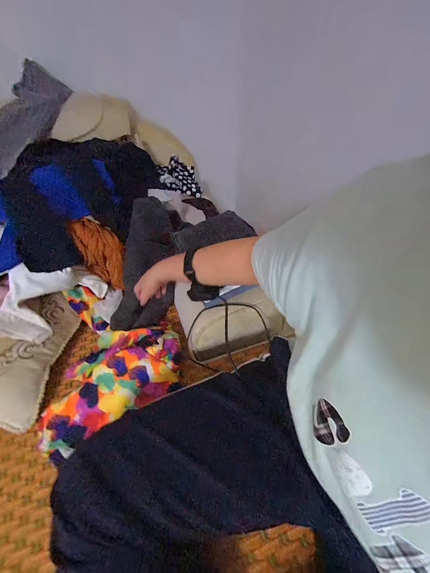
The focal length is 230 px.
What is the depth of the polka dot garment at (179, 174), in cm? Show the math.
Endpoints: (159, 177), (203, 191)
Physical size ≈ 22.8 cm
Size in the image = √((203 - 159)² + (191 - 177)²) = 46 px
Distance from the camera = focal length · physical size / size in the image = 230 · 22.8 / 46 = 114.0 cm
